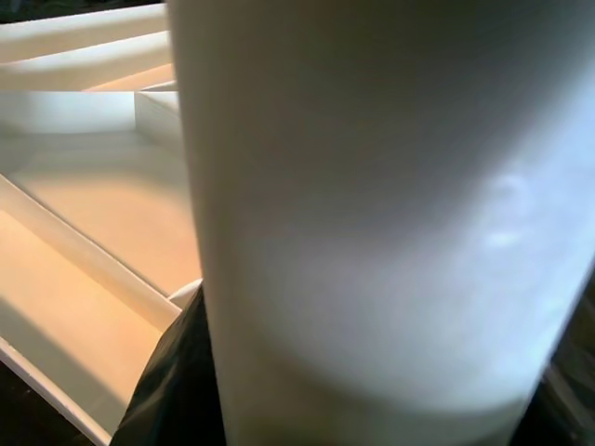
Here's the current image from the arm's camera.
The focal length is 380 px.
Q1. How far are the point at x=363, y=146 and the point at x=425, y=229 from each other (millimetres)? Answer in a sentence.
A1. My estimate is 13 mm.

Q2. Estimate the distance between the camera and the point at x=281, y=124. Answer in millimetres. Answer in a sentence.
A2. That's 47 mm.

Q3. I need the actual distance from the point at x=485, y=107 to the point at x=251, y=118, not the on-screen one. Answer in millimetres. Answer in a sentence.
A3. The distance is about 28 mm.

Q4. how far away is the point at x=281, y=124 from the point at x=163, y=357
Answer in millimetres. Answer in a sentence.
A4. It comes to 43 mm.

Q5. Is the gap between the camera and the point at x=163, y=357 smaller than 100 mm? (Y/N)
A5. Y.

